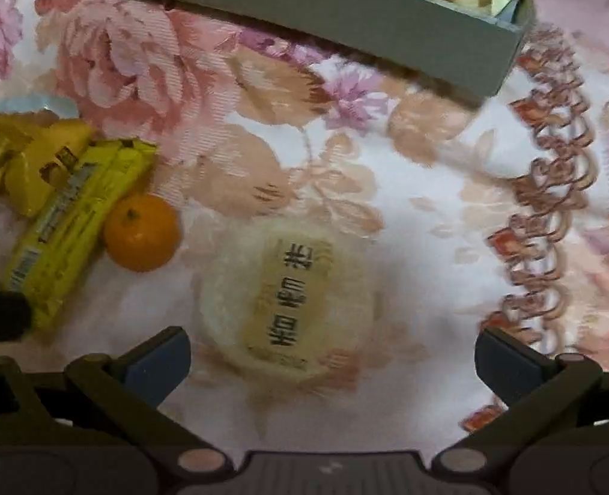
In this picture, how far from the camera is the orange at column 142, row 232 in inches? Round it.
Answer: roughly 8 in
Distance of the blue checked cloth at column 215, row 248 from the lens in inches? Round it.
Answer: not in view
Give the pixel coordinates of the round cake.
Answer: column 289, row 301
